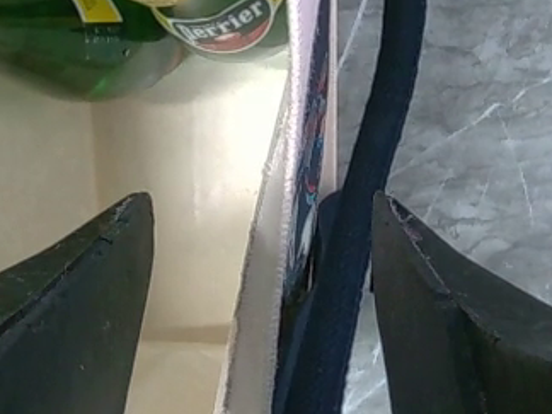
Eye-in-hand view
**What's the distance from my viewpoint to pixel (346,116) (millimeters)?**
357mm

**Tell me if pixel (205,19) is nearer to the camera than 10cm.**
No

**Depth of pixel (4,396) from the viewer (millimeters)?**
75mm

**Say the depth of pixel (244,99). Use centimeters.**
36cm

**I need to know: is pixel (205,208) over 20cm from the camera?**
Yes

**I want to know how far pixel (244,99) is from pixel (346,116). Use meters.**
0.06m

